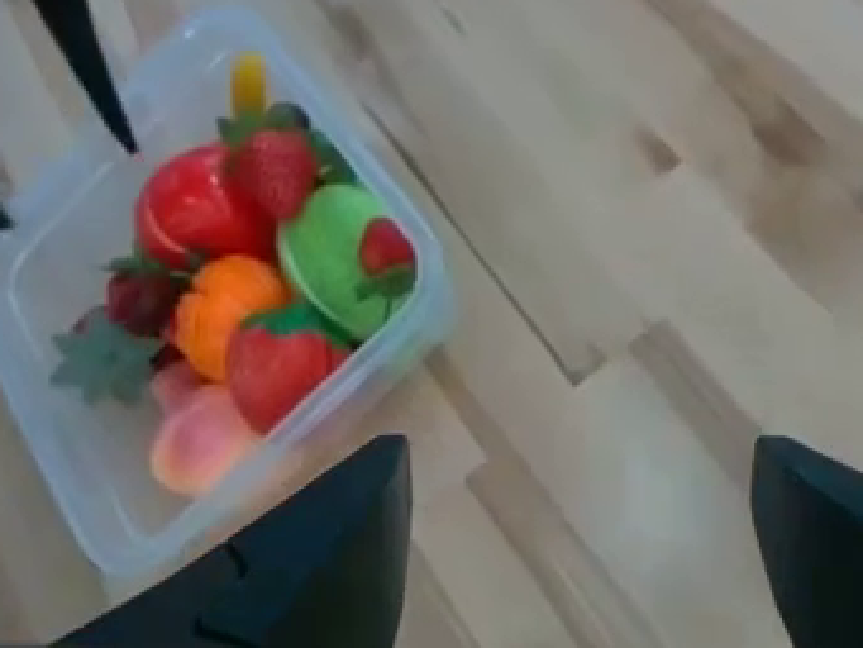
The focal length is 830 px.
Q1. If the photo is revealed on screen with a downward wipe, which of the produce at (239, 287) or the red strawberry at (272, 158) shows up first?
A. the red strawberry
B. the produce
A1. A

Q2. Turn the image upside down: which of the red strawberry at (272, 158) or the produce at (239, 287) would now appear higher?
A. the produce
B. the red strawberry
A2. A

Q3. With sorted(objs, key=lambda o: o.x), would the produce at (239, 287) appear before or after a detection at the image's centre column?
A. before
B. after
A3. A

